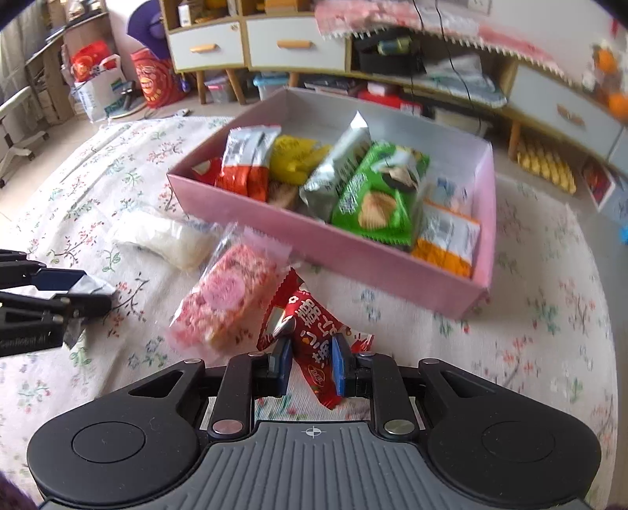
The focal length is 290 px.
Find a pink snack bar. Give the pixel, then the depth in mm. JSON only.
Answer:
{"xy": [227, 300], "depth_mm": 173}

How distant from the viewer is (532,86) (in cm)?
58.5

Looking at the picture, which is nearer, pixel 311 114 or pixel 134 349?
pixel 134 349

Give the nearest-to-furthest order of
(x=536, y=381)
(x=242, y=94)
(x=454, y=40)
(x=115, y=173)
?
(x=536, y=381)
(x=115, y=173)
(x=454, y=40)
(x=242, y=94)

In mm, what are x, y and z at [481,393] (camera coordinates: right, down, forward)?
(46, 34, 66)

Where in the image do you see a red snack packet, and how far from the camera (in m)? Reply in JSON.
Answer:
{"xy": [310, 337], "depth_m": 0.127}

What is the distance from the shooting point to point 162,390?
73 millimetres

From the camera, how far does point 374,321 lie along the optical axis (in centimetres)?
18.9

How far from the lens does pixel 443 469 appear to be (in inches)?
1.61

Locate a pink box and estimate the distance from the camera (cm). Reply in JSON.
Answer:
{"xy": [392, 271], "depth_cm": 17.8}

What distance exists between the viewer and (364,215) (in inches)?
7.71

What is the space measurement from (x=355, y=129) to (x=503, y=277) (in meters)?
0.186

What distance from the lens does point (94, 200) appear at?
0.269 meters

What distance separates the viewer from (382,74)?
0.777 metres

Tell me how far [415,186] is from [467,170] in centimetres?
13.0

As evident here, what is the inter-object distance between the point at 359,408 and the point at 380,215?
125 millimetres

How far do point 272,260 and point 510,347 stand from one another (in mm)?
182

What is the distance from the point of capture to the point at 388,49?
26.67 inches

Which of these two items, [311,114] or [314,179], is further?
[311,114]

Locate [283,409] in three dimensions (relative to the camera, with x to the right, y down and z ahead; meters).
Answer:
(-0.018, 0.081, 0.157)
